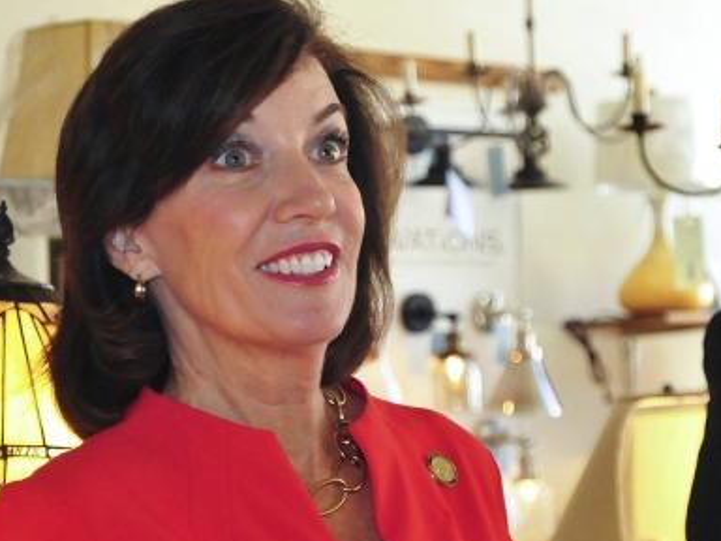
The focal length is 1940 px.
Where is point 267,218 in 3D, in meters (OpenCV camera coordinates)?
(-0.08, -0.04, 1.62)

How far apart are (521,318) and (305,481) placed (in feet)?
12.4

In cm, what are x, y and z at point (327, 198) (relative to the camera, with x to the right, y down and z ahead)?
(-3, -6, 165)

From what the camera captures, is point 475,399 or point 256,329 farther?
point 475,399

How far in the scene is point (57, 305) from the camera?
6.61 feet

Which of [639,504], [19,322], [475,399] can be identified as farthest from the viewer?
[475,399]

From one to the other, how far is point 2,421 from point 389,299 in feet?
1.33

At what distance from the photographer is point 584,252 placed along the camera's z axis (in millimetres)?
5893

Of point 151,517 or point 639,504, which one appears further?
point 639,504

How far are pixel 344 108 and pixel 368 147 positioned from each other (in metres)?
0.05

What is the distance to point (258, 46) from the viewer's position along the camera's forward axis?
1.67 meters

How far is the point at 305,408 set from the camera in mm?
1717

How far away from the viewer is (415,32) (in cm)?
549

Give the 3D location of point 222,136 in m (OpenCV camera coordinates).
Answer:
(-0.12, -0.11, 1.64)

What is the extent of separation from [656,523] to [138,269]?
170cm

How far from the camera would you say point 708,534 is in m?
2.19

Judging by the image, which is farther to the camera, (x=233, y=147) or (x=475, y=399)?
(x=475, y=399)

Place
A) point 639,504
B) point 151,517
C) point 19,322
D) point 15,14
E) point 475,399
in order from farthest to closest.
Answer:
point 475,399 > point 15,14 > point 639,504 > point 19,322 > point 151,517

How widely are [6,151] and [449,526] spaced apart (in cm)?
207

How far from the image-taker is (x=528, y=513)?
216 inches

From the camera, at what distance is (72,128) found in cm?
169

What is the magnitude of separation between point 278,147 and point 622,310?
4377 millimetres

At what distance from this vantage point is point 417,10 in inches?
217
